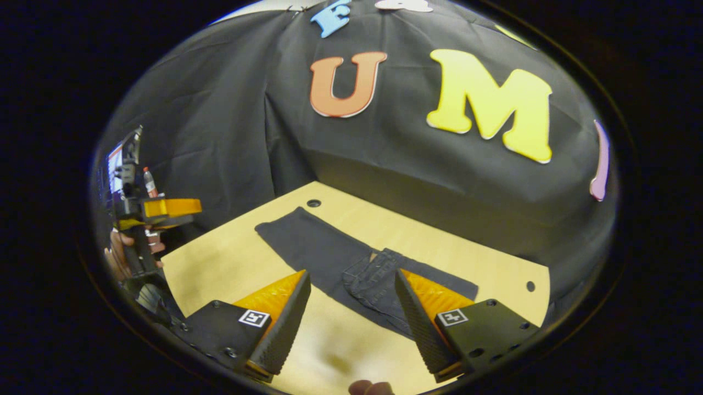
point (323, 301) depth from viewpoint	32.1 centimeters
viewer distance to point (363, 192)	72.8 centimeters
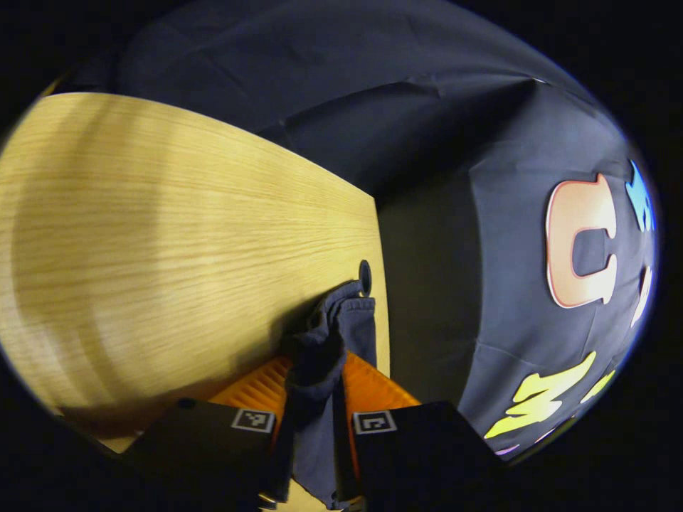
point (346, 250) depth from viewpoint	26.2 centimeters
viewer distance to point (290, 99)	32.7 centimeters
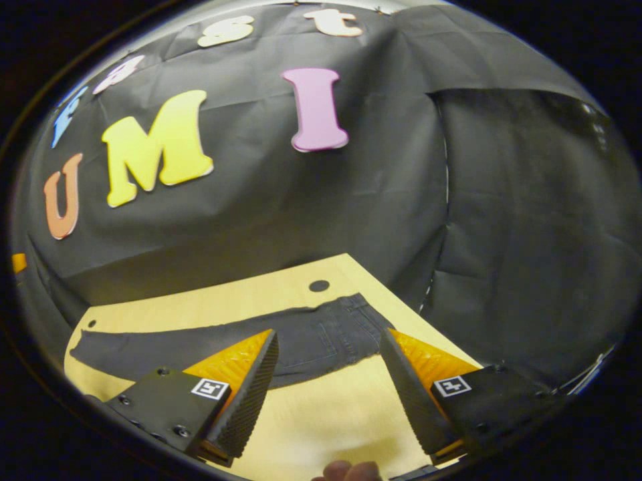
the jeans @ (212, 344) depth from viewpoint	34.7 centimeters
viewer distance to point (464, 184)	63.0 centimeters
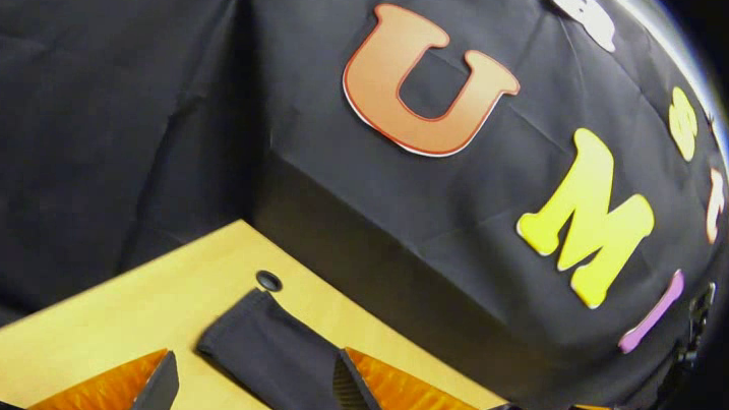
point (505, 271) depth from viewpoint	60.0 centimeters
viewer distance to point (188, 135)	58.7 centimeters
